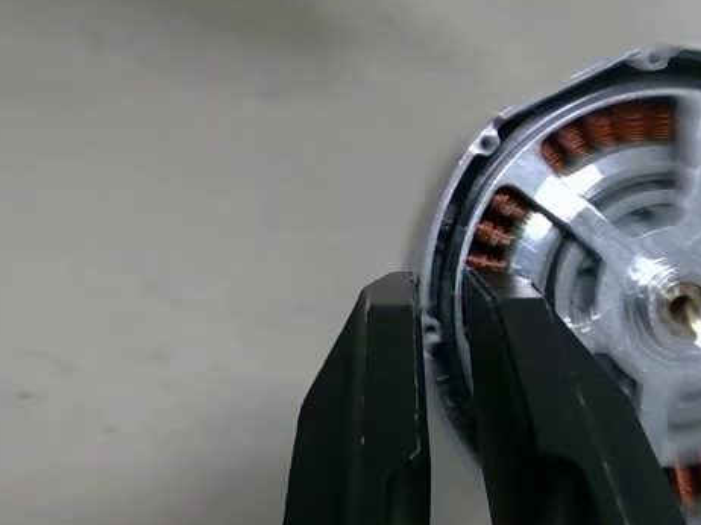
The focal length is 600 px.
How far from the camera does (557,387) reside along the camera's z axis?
0.068 meters

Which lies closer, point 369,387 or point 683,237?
point 369,387

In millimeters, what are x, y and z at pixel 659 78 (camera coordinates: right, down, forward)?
(63, -37, 115)

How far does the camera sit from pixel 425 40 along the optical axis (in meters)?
0.116

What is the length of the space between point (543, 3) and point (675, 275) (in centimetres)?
6.3

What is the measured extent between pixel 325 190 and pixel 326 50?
0.027m

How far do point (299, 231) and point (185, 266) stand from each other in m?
0.021

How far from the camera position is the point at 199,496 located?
105mm

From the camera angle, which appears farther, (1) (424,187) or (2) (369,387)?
(1) (424,187)

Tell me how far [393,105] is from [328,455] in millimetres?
72

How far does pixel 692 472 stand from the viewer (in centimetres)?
10.6

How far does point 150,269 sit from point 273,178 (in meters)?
0.027

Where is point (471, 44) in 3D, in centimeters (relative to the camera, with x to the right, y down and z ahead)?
(2.5, -4.5, 11.8)

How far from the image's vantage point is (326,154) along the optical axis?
111 millimetres

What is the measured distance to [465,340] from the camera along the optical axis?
10.7cm

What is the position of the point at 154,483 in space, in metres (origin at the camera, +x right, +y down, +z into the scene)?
(-0.033, 0.037, 0.103)

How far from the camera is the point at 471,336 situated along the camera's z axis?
0.284ft

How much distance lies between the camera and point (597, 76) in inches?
4.60

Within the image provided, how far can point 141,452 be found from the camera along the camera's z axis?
103 millimetres

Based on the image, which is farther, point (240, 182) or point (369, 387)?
point (240, 182)

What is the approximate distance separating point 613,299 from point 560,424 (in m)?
0.054
